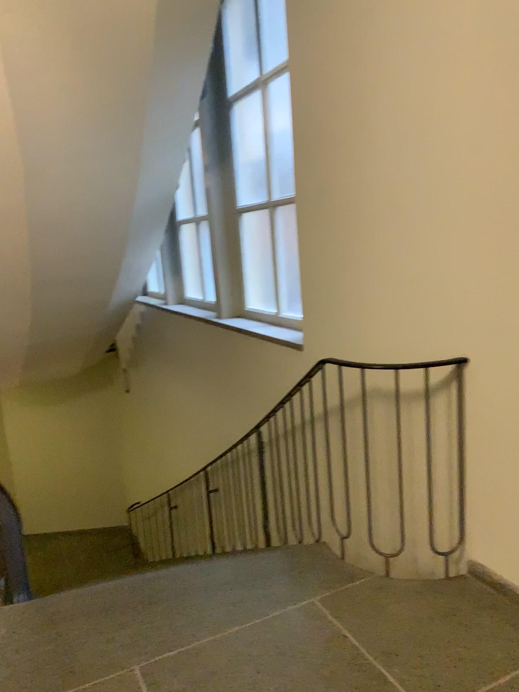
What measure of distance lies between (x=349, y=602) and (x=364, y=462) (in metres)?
0.90

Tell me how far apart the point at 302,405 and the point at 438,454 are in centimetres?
116

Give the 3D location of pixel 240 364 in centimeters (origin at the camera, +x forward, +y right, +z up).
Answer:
(453, -14, -21)

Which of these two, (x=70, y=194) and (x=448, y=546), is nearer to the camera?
(x=448, y=546)

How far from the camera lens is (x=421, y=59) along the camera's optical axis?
2268 mm

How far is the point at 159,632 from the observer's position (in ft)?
7.07

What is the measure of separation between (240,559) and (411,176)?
1868mm

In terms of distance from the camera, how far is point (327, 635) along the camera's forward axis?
2.07 metres

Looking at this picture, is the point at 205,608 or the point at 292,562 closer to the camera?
the point at 205,608

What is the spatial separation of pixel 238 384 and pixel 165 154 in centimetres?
182

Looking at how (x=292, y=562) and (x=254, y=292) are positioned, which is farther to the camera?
(x=254, y=292)

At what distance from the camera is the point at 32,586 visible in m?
2.56

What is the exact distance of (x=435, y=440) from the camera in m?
2.50

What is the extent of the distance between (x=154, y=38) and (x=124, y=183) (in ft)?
4.07

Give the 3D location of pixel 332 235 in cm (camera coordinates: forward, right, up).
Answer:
(305, 39, 55)

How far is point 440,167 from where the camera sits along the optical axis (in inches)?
88.7

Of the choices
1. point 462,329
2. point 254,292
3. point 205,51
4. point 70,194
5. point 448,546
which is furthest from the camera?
point 254,292

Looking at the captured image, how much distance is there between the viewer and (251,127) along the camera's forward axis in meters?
4.39

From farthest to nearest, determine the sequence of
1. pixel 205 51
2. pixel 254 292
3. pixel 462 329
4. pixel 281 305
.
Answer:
pixel 254 292 > pixel 281 305 > pixel 205 51 > pixel 462 329

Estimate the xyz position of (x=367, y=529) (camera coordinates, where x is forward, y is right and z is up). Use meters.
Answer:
(3.09, 0.59, -1.03)

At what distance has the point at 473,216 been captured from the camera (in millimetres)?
2133

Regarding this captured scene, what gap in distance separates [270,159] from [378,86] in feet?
5.76

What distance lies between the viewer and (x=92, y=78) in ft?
10.5
